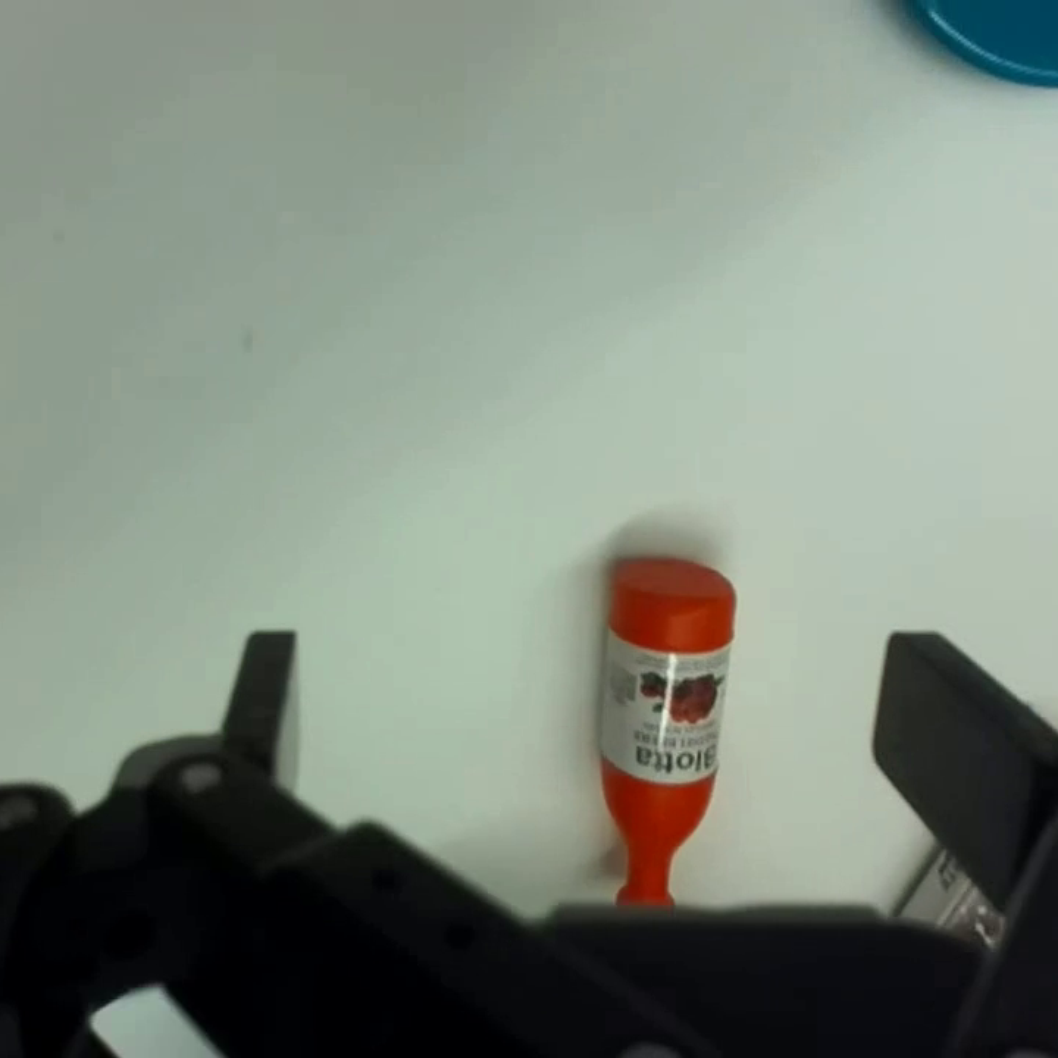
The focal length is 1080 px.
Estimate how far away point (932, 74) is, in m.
0.26
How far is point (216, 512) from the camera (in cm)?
32.3
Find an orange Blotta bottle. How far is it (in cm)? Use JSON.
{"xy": [669, 713], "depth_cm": 30.2}
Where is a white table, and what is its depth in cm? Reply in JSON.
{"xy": [252, 428], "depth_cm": 31.3}
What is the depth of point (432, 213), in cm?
28.7
